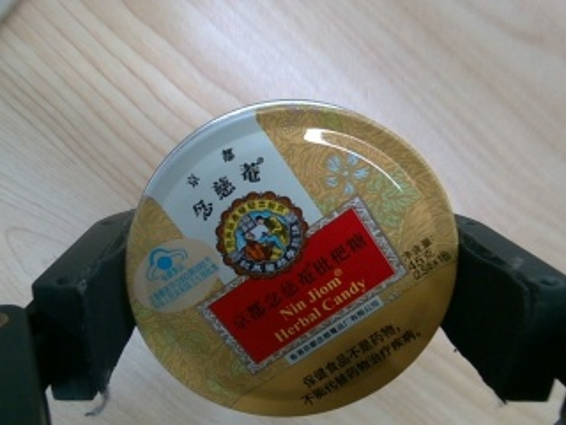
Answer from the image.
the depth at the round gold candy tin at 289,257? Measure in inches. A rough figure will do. 3 in.
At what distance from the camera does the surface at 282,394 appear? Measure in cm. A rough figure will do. 8 cm.
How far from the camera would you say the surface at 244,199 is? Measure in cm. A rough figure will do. 7 cm.
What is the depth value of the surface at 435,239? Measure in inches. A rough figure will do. 3 in.
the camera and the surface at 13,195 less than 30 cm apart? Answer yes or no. Yes.
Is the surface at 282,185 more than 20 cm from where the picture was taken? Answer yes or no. No.
